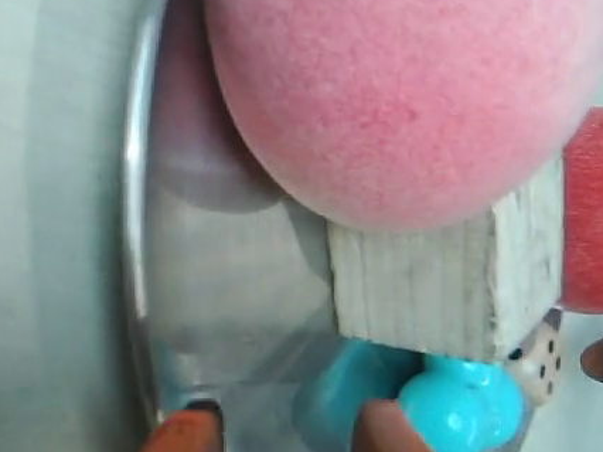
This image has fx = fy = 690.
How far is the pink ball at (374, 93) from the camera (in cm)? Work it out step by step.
True size: about 6.9 cm
Opposite edges: (224, 93), (593, 93)
Size in pixels = 593 - 224 = 369 px
Distance = focal length * true size / size in pixels = 690 * 6.9 / 369 = 12.9 cm
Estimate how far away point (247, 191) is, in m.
0.162
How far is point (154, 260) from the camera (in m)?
0.142
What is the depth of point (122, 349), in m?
0.146
